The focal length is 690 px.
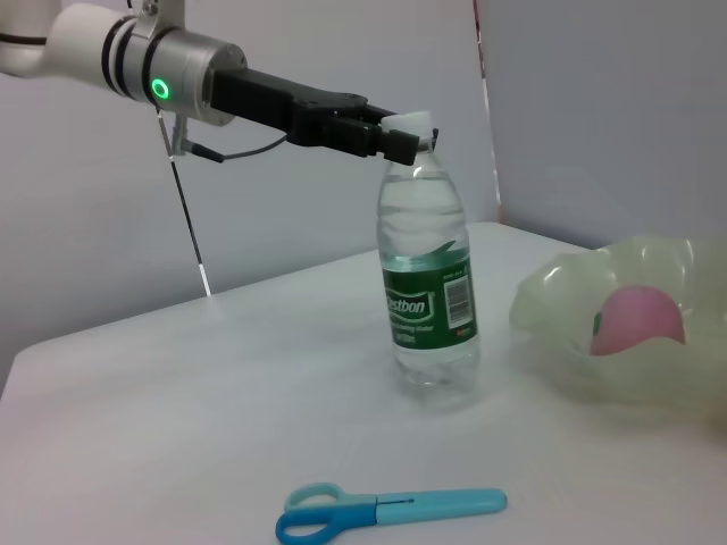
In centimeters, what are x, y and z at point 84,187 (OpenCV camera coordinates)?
(-32.3, -9.8, 78.2)

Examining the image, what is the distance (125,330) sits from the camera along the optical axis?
76.6cm

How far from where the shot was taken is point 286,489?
0.419m

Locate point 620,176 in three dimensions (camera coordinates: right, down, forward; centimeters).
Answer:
(24.7, -9.7, 68.6)

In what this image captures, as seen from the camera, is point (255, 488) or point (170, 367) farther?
point (170, 367)

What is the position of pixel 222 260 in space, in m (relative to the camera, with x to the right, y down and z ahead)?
(-0.185, -0.017, 0.852)

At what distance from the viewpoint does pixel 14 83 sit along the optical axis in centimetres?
73.4

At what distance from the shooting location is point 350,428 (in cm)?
47.6

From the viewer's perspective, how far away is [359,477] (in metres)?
0.418

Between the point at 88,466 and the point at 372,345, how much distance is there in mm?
242

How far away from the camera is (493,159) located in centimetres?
91.9

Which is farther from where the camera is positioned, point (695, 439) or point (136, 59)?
point (136, 59)

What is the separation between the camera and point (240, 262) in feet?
2.820

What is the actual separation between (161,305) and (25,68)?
0.408 metres

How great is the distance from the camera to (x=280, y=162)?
0.840m

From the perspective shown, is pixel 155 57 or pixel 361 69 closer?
pixel 155 57

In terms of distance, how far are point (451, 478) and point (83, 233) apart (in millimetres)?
569

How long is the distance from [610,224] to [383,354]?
0.995 ft

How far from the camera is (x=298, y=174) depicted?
2.791 ft

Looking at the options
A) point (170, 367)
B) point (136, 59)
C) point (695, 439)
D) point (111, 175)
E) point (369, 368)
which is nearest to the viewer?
point (695, 439)

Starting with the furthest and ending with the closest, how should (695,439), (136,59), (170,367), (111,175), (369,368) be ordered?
1. (111,175)
2. (170,367)
3. (369,368)
4. (136,59)
5. (695,439)

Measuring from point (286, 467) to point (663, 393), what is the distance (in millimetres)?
238

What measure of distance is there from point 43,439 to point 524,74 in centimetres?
62.1
